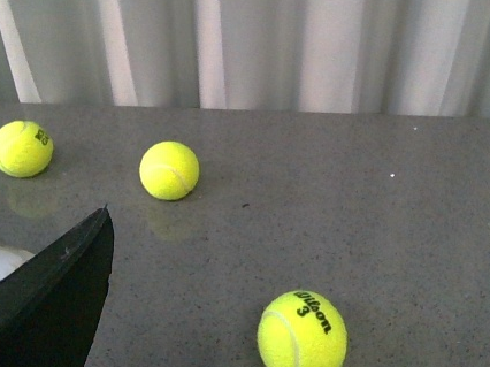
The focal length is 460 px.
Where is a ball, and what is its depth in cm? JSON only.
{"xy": [300, 337], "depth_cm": 32.3}
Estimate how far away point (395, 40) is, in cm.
69.5
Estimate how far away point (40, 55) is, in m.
0.70
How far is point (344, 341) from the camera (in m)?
0.34
